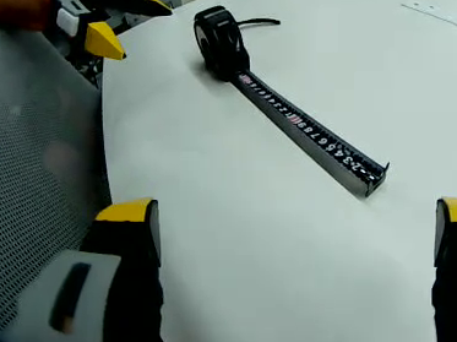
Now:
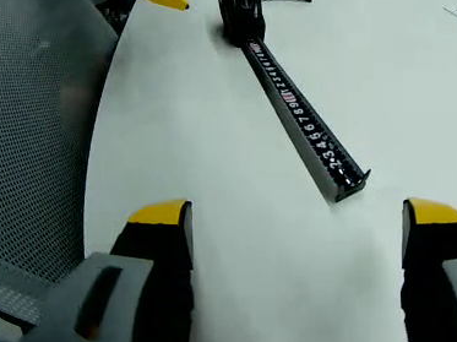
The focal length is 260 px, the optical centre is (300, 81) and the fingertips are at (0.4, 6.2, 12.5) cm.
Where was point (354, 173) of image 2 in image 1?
[375, 169]
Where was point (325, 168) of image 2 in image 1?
[349, 172]
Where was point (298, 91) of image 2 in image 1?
[301, 111]
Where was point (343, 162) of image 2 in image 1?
[362, 163]
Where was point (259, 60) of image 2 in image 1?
[253, 90]
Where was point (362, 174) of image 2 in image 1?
[382, 168]
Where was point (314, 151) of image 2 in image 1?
[335, 160]
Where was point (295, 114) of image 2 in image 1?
[307, 133]
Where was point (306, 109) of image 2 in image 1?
[315, 126]
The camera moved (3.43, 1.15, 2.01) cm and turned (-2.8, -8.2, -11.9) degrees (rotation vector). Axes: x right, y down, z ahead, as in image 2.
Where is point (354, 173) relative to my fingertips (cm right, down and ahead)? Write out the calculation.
Match in image 1: (375, 169)
Lens distortion: small
Without the rotation = (375, 169) rotated by (2.8, 8.2, 11.9) degrees = (396, 177)
Parallax in x = 396 − 354 = 42 px
Pixels from centre = 396 − 300 = 96 px
Depth = (focal length × move right − pixels from centre × move ahead) ÷ parallax = (260 × 3.43 − 96 × 2.01) ÷ 42 = (891.8 − 192.96) ÷ 42 = 698.84 ÷ 42 = 16.6 cm
Right of the camera ≈ 3.6 cm
Down from the camera ≈ 6.3 cm
Offset = (right, down, depth) − fingertips = (3.6, 6.3, 16.6) − (0.4, 6.2, 12.5) = (3.2, 0.1, 4.1) cm
Between the fingers? no
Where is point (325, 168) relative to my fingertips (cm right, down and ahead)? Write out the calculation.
Match in image 1: (349, 172)
Lens distortion: small
Without the rotation = (349, 172) rotated by (2.8, 8.2, 11.9) degrees = (368, 173)
Parallax in x = 368 − 325 = 43 px
Pixels from centre = 368 − 300 = 68 px
Depth = (focal length × move right − pixels from centre × move ahead) ÷ parallax = (260 × 3.43 − 68 × 2.01) ÷ 43 = (891.8 − 136.68) ÷ 43 = 755.12 ÷ 43 = 17.6 cm
Right of the camera ≈ 1.7 cm
Down from the camera ≈ 6.2 cm
Offset = (right, down, depth) − fingertips = (1.7, 6.2, 17.6) − (0.4, 6.2, 12.5) = (1.3, 0.0, 5.1) cm
Between the fingers? no
